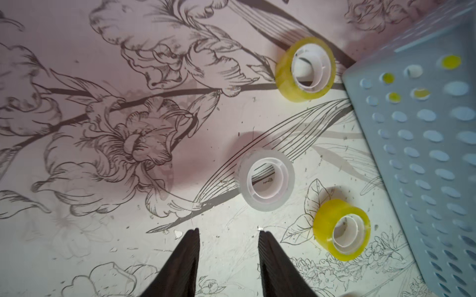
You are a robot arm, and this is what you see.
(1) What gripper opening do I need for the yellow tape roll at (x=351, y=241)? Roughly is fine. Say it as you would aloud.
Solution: fifty-three millimetres
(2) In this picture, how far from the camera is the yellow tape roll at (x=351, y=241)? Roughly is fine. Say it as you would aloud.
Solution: one hundred sixty-one millimetres
